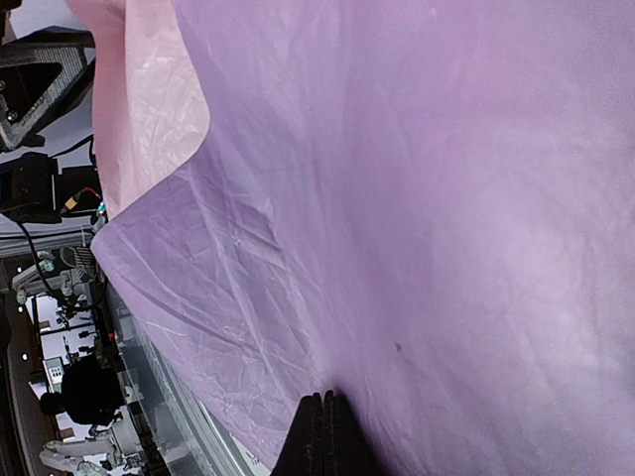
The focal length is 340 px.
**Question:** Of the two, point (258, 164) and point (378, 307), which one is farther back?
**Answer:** Point (258, 164)

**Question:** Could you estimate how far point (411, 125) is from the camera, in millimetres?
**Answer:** ~66 mm

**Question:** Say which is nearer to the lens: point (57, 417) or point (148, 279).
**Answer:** Point (148, 279)

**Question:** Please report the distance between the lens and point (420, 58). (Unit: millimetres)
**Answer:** ~61 mm

